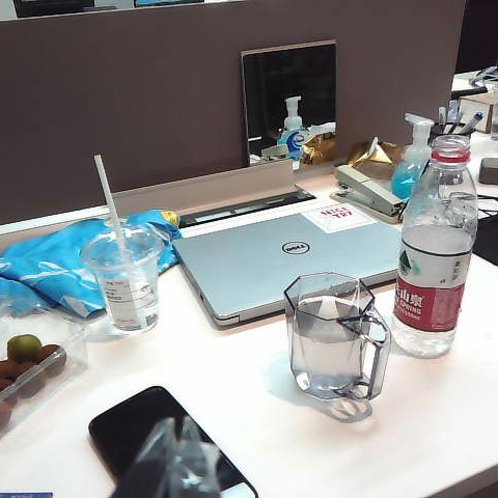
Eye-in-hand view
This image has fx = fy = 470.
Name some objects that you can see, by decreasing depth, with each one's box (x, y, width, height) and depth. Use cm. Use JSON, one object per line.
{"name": "soap pump bottle", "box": [277, 95, 31, 67], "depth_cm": 96.0}
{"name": "rectangular mirror", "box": [241, 40, 95, 129], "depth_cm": 91.6}
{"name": "gray stapler", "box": [331, 164, 74, 59], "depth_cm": 84.2}
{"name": "soap pump bottle", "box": [391, 113, 43, 87], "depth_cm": 79.8}
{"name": "silver laptop", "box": [174, 203, 226, 123], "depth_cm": 63.7}
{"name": "plastic cup", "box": [81, 225, 82, 110], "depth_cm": 52.7}
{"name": "brown round fruit", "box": [38, 344, 28, 33], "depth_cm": 47.4}
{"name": "brown round fruit", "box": [19, 369, 29, 29], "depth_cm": 44.7}
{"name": "clear plastic water bottle", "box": [392, 135, 85, 223], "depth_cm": 43.2}
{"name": "black smartphone", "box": [88, 386, 170, 112], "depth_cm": 42.7}
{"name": "clear glass mug", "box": [284, 273, 107, 127], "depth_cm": 41.6}

